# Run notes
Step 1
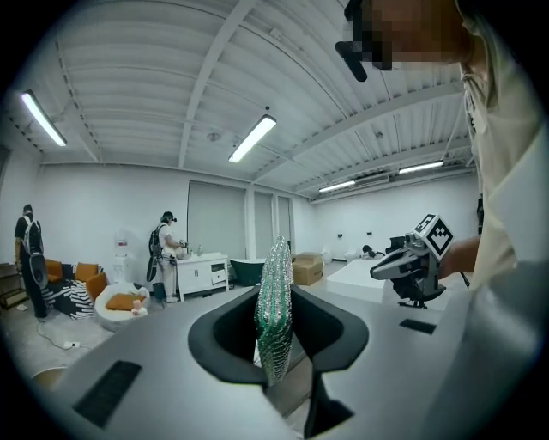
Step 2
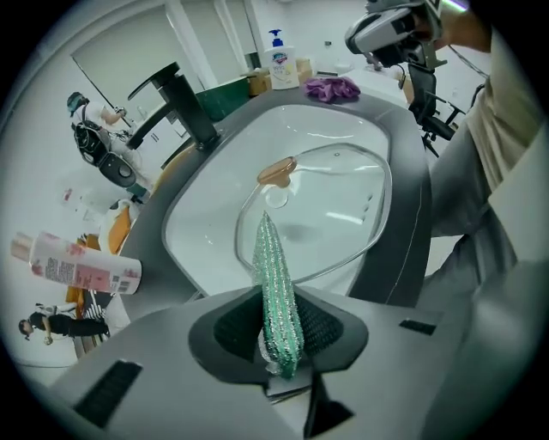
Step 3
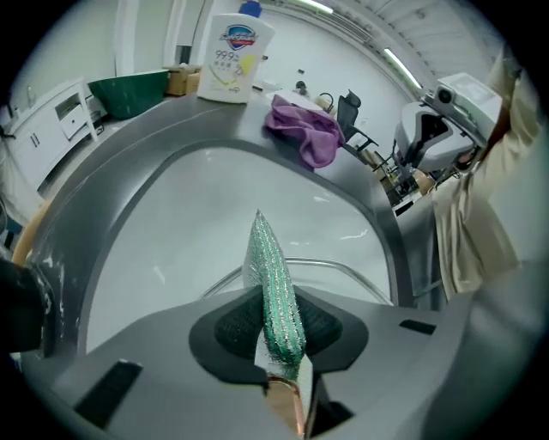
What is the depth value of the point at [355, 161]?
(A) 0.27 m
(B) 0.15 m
(A) 0.27 m

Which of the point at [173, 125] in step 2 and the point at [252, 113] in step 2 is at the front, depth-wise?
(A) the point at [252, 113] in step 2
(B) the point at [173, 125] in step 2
(A) the point at [252, 113] in step 2

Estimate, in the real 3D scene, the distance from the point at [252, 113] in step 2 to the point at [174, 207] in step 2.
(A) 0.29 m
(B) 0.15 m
(A) 0.29 m

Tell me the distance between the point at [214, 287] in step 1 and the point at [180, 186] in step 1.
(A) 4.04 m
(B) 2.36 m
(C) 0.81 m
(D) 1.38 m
(B) 2.36 m

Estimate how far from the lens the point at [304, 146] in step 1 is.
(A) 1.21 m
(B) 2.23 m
(B) 2.23 m

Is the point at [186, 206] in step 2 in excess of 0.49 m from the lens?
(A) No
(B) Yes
(A) No

